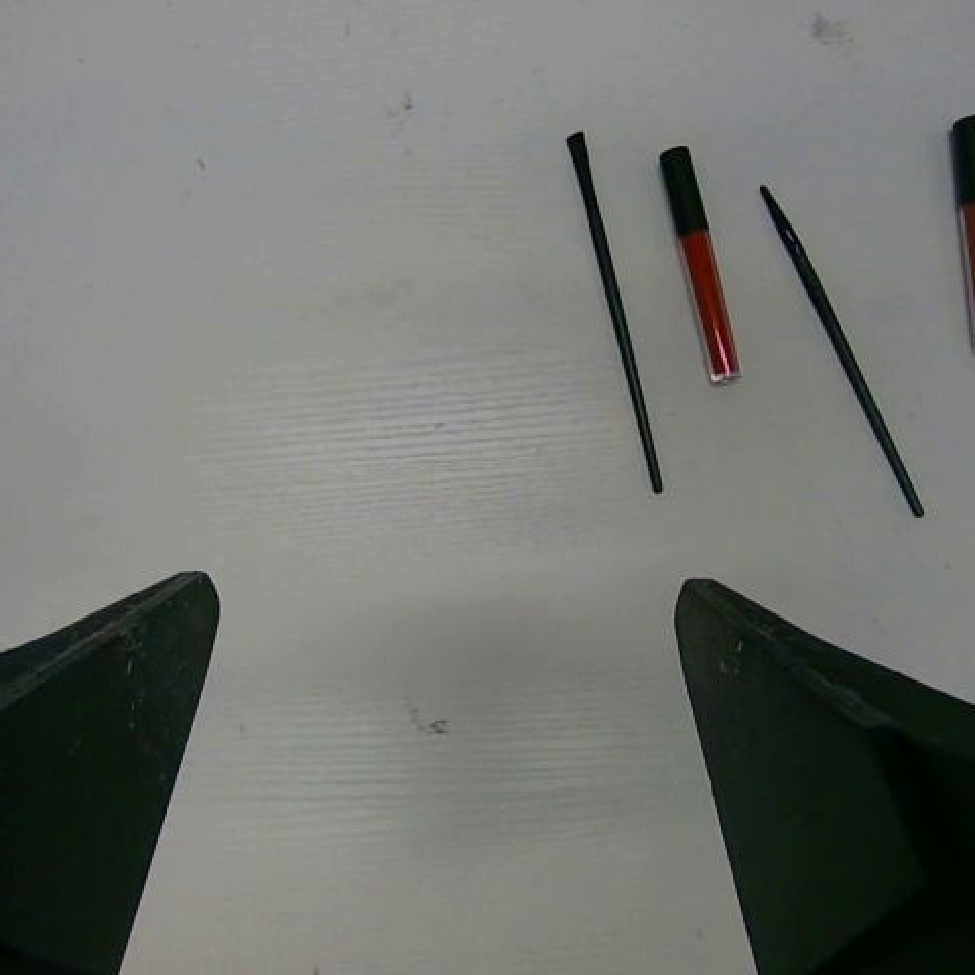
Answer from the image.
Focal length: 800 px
Check whether the end effector's approach axis comes within 50 millimetres of the black cap at pixel [679, 177]. (yes/no)
No.
Would you say the thin black stick at pixel [797, 252] is left or right of the gripper? Reply in plain English.
right
Suppose you drive the end effector forward by 500 millimetres. Would you still come up short of the black cap at pixel [679, 177]? (yes/no)
No.
